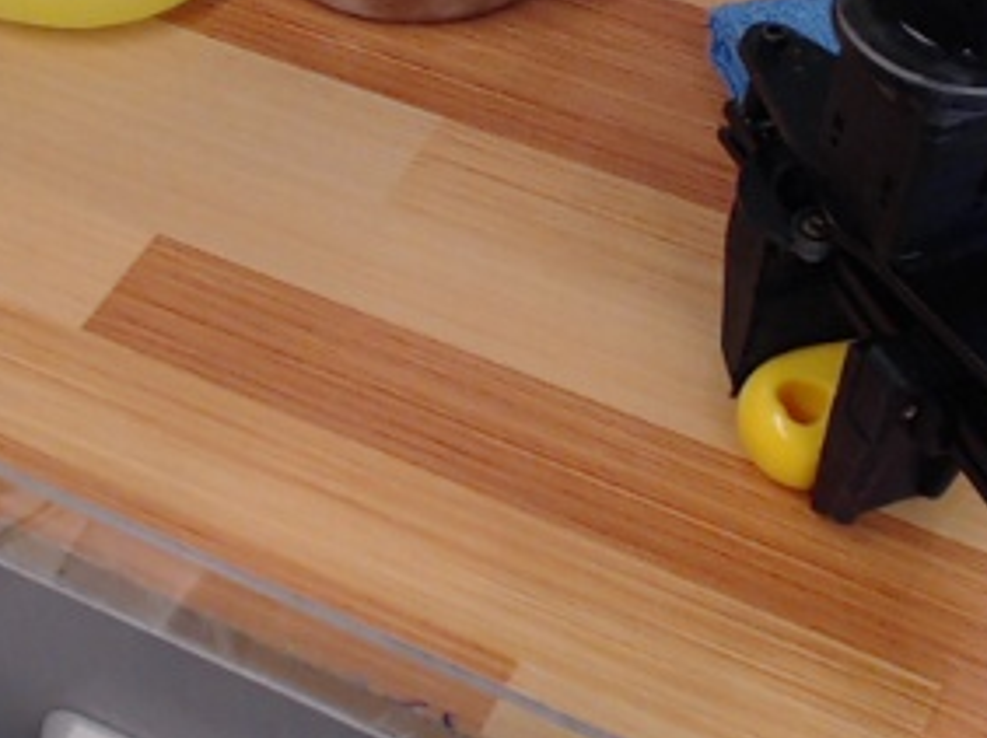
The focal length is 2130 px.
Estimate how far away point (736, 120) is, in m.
0.422
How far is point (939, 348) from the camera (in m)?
0.368
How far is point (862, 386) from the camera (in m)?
0.376
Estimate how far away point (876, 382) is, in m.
0.371
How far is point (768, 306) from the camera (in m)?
0.417
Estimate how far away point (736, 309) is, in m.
0.420
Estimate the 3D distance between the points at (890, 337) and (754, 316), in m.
0.040
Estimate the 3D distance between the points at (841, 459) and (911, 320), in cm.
3.0
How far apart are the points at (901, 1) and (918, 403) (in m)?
0.073
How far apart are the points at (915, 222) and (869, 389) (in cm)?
3.4
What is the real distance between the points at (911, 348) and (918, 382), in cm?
0.8
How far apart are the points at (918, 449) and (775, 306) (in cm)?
4.9
